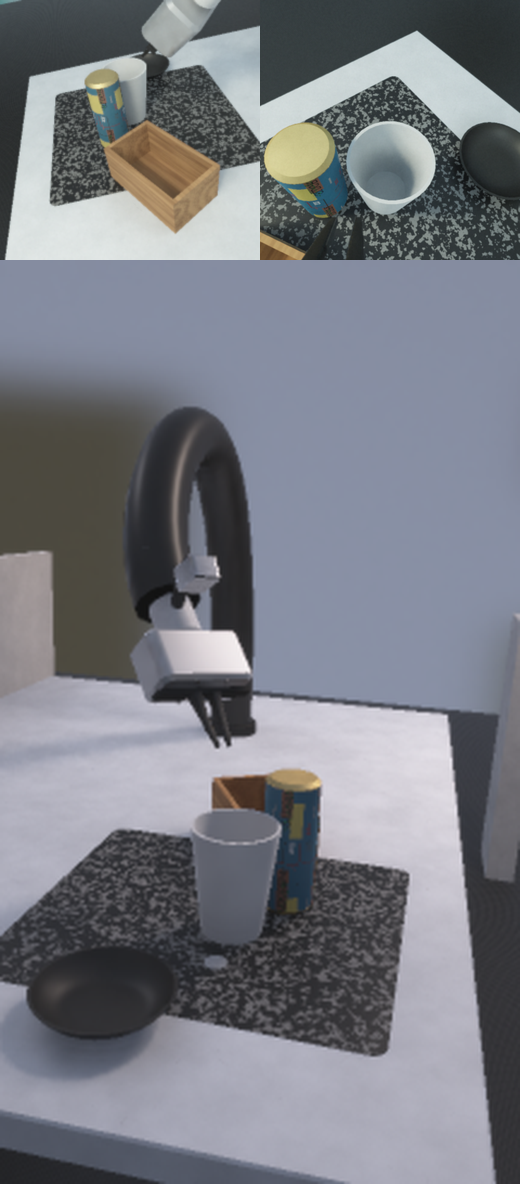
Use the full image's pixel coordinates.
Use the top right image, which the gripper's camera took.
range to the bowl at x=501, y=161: 13.2 in
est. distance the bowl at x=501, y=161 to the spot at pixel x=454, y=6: 81.8 in
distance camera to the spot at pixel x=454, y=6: 80.2 in
